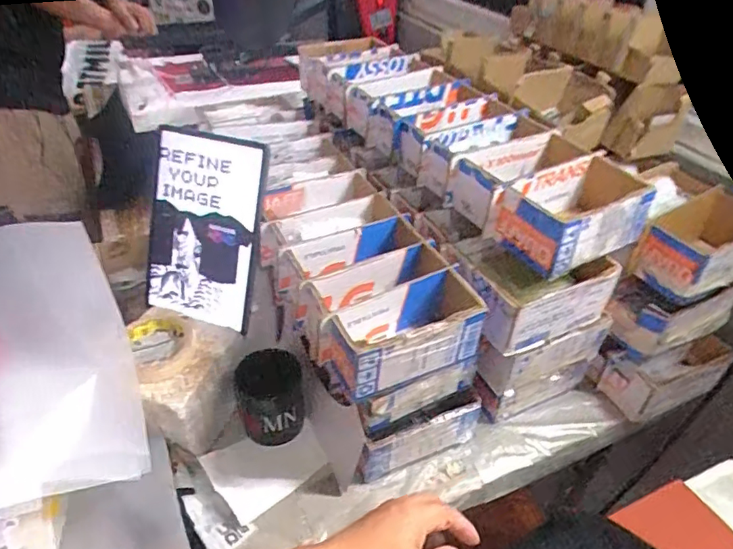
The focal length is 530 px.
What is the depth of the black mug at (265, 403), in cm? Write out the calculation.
Endpoints: (270, 347), (270, 446)
Actual size ≈ 12.7 cm
Apparent size = 446 − 347 = 99 px
Depth = focal length × actual size / apparent size = 530 × 12.7 / 99 = 68.0 cm
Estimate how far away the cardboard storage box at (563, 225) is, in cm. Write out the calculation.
Endpoints: (502, 245), (644, 181)
Actual size ≈ 18.1 cm
Apparent size = √((644 − 502)² + (245 − 181)²) = 156 px
Depth = focal length × actual size / apparent size = 530 × 18.1 / 156 = 61.5 cm
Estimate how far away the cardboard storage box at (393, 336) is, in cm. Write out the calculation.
Endpoints: (328, 360), (482, 300)
Actual size ≈ 17.6 cm
Apparent size = √((482 − 328)² + (360 − 300)²) = 165 px
Depth = focal length × actual size / apparent size = 530 × 17.6 / 165 = 56.5 cm
